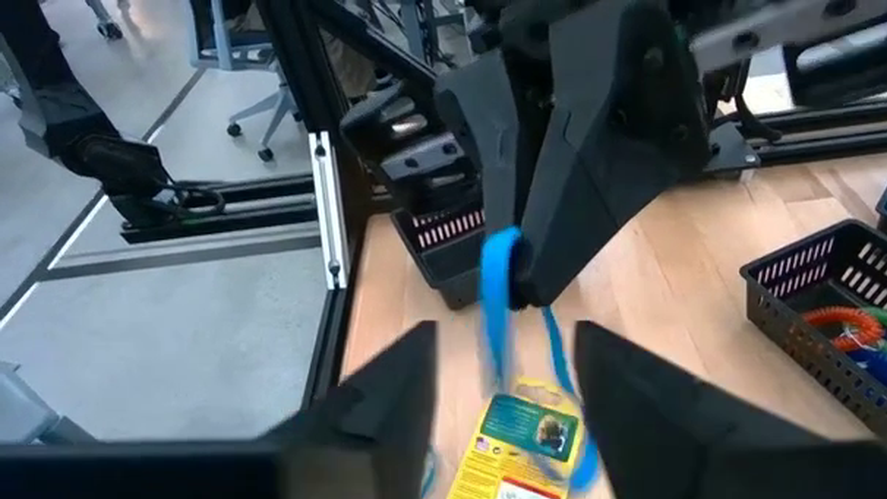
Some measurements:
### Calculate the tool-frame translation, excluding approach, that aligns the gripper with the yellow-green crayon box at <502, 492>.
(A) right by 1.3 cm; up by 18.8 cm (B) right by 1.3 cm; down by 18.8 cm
B

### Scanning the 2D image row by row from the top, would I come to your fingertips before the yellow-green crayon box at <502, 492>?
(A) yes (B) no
A

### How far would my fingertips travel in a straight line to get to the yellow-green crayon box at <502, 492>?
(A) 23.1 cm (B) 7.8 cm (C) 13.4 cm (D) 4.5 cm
A

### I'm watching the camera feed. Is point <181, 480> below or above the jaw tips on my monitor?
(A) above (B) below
B

